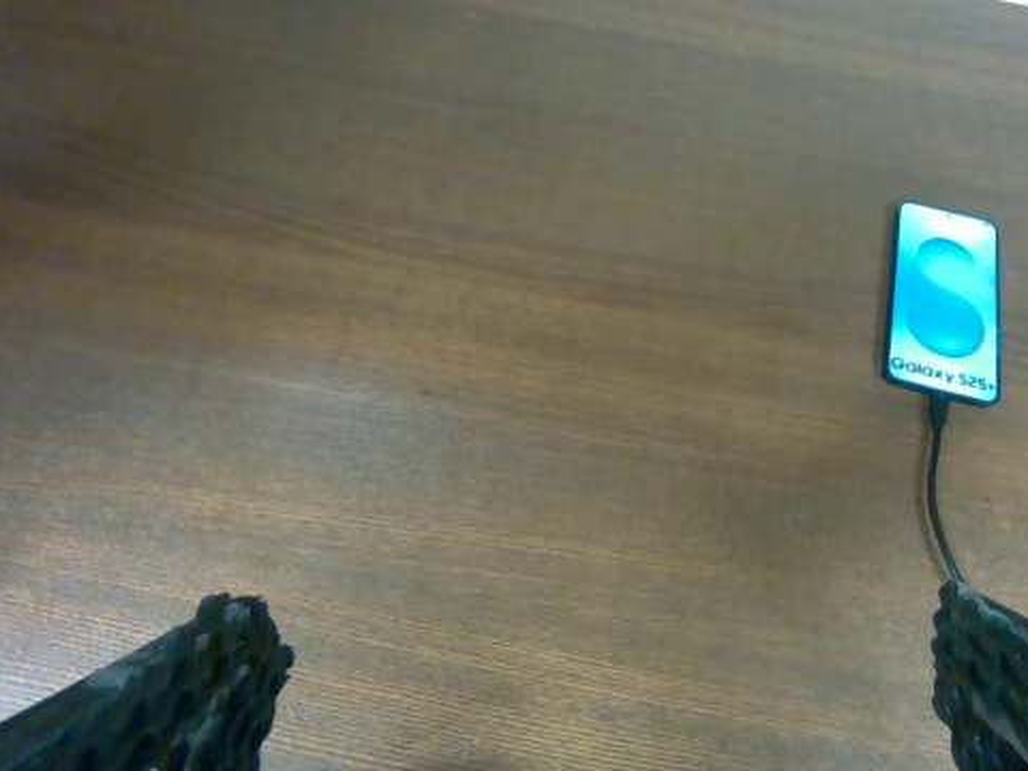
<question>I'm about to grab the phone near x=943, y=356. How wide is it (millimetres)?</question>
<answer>~77 mm.</answer>
